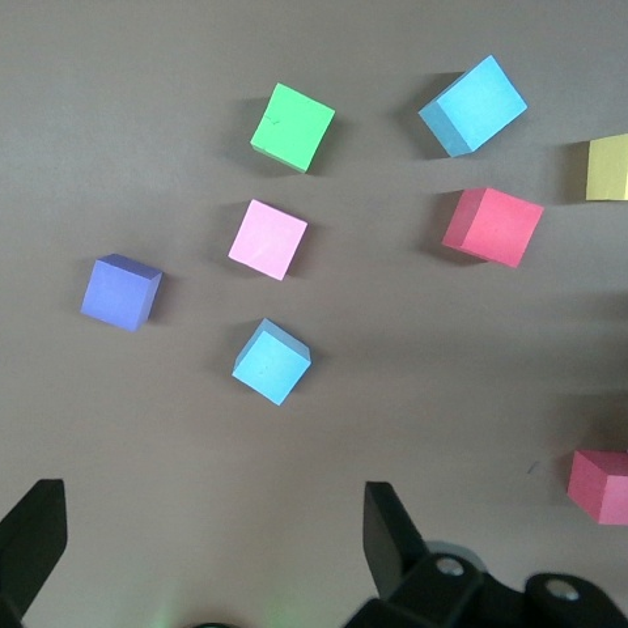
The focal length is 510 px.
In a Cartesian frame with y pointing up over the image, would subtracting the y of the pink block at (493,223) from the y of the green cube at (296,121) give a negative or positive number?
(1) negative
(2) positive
(2) positive

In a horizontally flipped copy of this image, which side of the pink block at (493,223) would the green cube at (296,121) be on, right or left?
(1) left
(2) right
(2) right

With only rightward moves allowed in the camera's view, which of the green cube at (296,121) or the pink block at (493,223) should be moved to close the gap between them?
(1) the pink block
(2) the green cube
(2) the green cube

